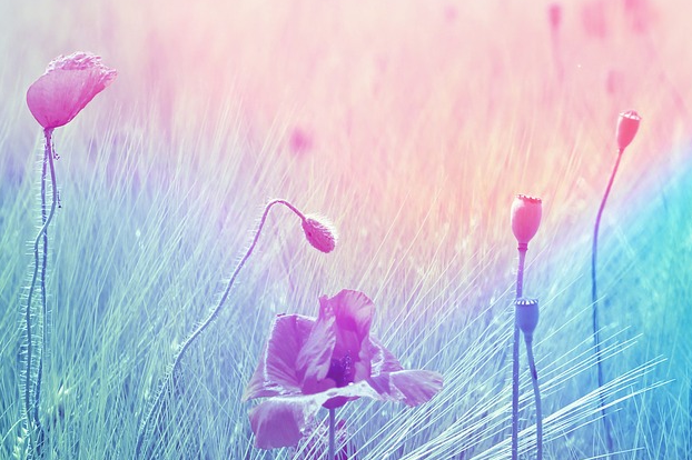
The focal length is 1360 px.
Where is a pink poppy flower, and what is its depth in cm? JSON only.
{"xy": [325, 370], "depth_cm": 51.3}
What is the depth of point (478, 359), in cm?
63.4
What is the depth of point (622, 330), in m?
0.72
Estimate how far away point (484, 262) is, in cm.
69.6
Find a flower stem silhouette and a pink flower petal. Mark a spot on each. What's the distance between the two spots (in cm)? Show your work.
Flower stem silhouette: pixel (522, 238), depth ≈ 53.3 cm
Pink flower petal: pixel (282, 359), depth ≈ 52.8 cm
Difference across the image ≈ 10.5 cm
Depth difference = 53.3 - 52.8 = 0.5 cm
Straight-line distance = √(difference across the image² + depth difference²) = √(10.5² + 0.5²) = 10.5 cm
